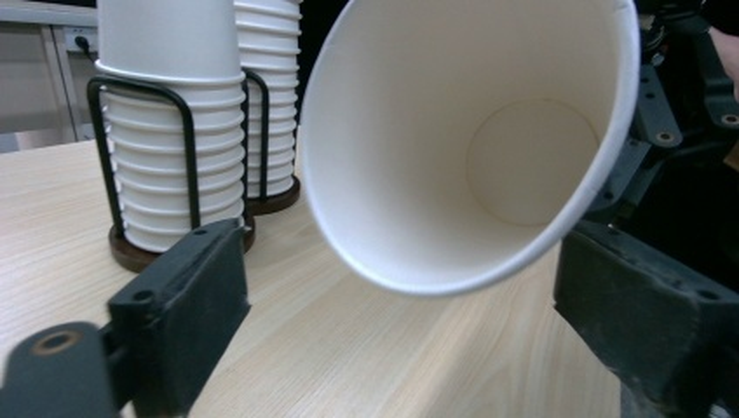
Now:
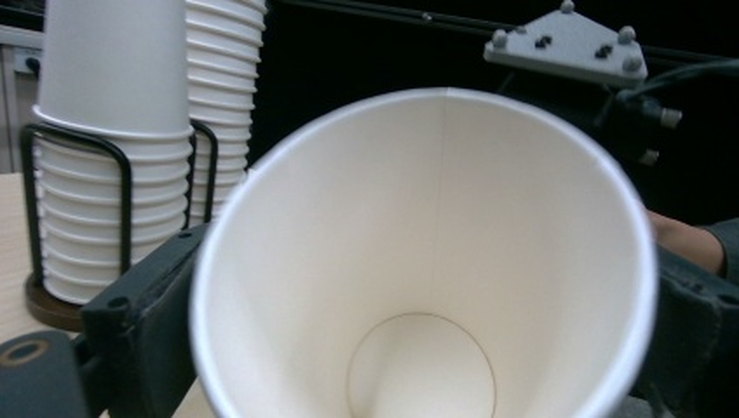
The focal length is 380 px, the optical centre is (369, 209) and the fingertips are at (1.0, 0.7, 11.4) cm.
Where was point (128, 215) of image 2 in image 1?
[193, 163]
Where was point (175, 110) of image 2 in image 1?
[226, 54]
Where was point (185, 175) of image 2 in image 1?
[241, 122]
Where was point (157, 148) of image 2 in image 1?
[214, 94]
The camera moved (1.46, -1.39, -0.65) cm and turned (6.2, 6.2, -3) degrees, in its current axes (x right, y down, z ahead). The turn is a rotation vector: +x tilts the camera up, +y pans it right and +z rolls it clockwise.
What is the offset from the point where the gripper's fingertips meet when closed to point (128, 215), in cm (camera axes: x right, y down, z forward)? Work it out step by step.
In image 1: (193, 163)
Lens distortion: small
Corrected for the turn = (193, 163) rotated by (-6.2, -6.2, 3) degrees = (144, 192)
Parallax in y = 192 - 215 = -23 px
Pixels from centre = 192 - 209 = -17 px
Depth = (focal length * move down - pixels from centre * move ahead) / parallax = (380 * (-1.39) - (-17) * (-0.65)) / (-23) = (-528.2 - 11.05) / (-23) = -539.25 / (-23) = 23.4 cm
Right of the camera ≈ -15.0 cm
Down from the camera ≈ 0.4 cm
Offset = (right, down, depth) - fingertips = (-15.0, 0.4, 23.4) - (1.0, 0.7, 11.4) = (-16.0, -0.3, 12.0) cm
Is that point where the fingertips would close? no
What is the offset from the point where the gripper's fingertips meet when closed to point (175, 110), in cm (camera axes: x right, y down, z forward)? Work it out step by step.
In image 1: (226, 54)
Lens distortion: small
Corrected for the turn = (226, 54) rotated by (-6.2, -6.2, 3) degrees = (191, 86)
Parallax in y = 86 - 110 = -24 px
Pixels from centre = 86 - 209 = -123 px
Depth = (focal length * move down - pixels from centre * move ahead) / parallax = (380 * (-1.39) - (-123) * (-0.65)) / (-24) = (-528.2 - 79.95) / (-24) = -608.15 / (-24) = 25.3 cm
Right of the camera ≈ -13.1 cm
Down from the camera ≈ -6.6 cm
Offset = (right, down, depth) - fingertips = (-13.1, -6.6, 25.3) - (1.0, 0.7, 11.4) = (-14.1, -7.3, 13.9) cm
Is that point where the fingertips would close? no
